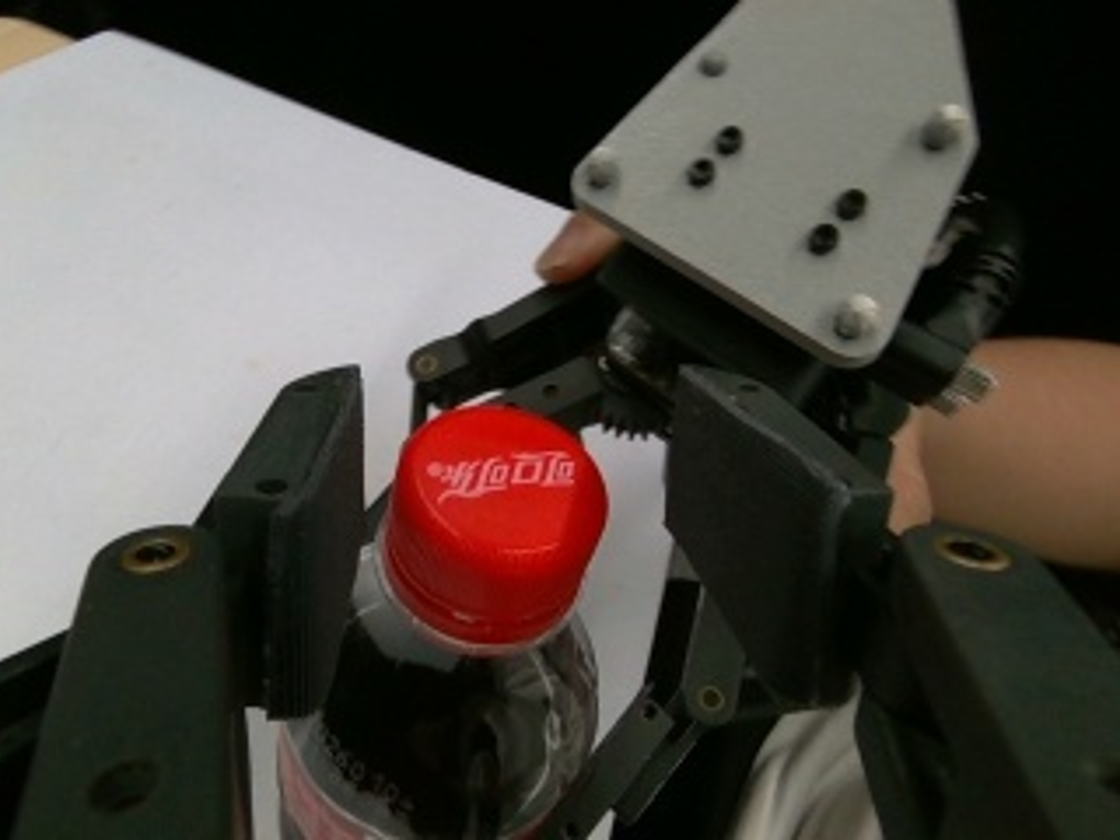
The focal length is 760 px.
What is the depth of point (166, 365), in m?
0.364
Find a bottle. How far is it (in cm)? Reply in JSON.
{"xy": [439, 747], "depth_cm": 11.4}
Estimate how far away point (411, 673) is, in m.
0.113
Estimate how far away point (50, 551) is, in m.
0.295
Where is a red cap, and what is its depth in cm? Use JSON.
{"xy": [498, 516], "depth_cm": 9.6}
